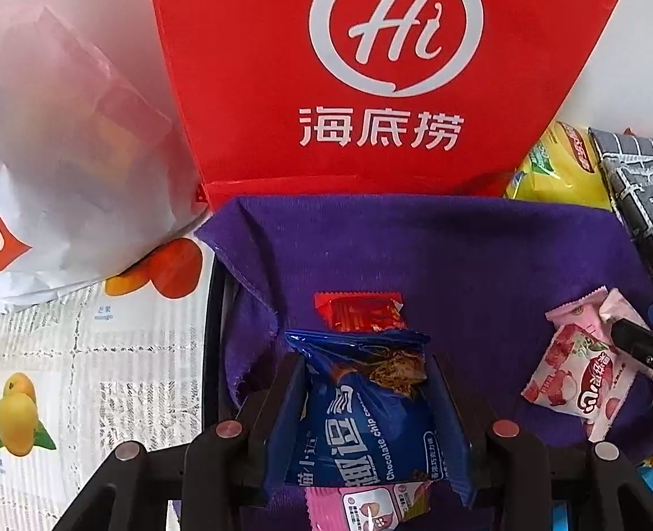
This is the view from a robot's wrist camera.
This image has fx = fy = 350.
Operator: Work out how far the glossy blue cookie packet @ (372, 413) is from the camera's viewpoint.
Robot: 103 millimetres
Operator: is point (346, 141) closer than 100 millimetres to the camera
Yes or no?
Robot: No
Operator: Is point (258, 430) less than 100 millimetres from the camera? Yes or no?
Robot: Yes
Operator: Which one is farther, camera-wise: the magenta sachet @ (367, 516) or point (640, 163)?
Robot: Point (640, 163)
